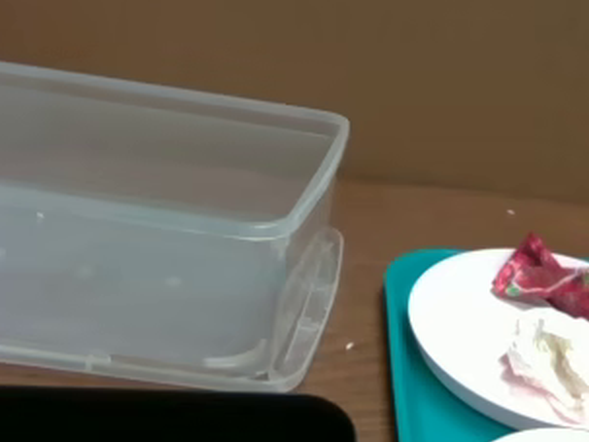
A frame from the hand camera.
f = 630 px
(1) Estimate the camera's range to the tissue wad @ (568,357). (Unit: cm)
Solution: 32.1 cm.
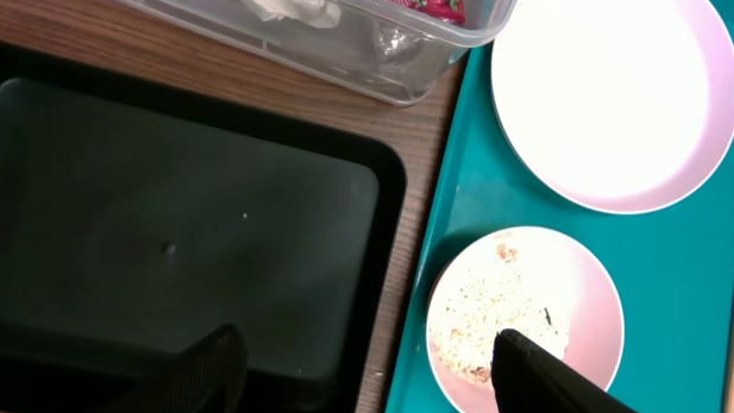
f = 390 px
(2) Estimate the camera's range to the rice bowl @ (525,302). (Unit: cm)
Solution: 25.5 cm.
